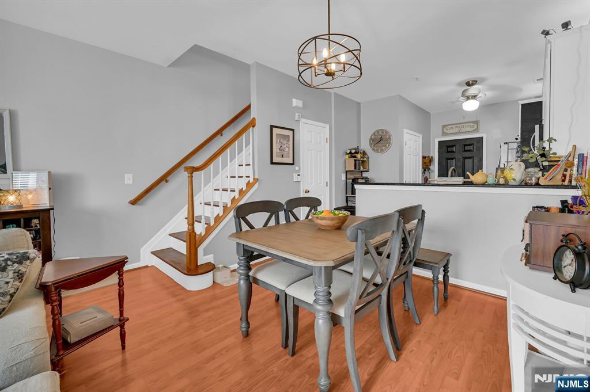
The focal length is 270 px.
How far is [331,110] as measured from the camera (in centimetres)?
500

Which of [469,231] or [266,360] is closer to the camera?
[266,360]

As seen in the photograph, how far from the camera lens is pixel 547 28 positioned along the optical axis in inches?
116

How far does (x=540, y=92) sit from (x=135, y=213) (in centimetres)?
724

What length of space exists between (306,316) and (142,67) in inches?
140

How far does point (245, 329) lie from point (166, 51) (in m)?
3.20

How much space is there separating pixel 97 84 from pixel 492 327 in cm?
455

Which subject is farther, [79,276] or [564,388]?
[79,276]

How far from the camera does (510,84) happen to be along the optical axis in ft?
15.3

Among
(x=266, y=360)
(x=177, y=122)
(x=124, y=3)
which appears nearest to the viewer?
(x=266, y=360)

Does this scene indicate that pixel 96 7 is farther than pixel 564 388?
Yes

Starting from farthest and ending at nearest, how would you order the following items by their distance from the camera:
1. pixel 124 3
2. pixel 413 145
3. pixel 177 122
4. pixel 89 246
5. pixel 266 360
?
pixel 413 145
pixel 177 122
pixel 89 246
pixel 124 3
pixel 266 360

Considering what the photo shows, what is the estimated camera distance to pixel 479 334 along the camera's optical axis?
1964 millimetres

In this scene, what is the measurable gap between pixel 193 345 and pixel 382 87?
471 cm

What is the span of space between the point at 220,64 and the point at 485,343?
15.1 ft

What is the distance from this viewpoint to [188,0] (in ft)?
7.77

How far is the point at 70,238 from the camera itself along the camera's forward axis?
2.99 meters

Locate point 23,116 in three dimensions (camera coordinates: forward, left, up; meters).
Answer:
(2.72, 2.71, 0.80)

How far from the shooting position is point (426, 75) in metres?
4.27

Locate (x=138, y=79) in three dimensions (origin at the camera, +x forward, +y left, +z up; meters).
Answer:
(3.45, 1.98, 1.48)

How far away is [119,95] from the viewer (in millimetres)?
3311

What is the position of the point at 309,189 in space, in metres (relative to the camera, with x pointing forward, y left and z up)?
(4.63, -0.24, 0.11)

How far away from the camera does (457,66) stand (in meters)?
3.92
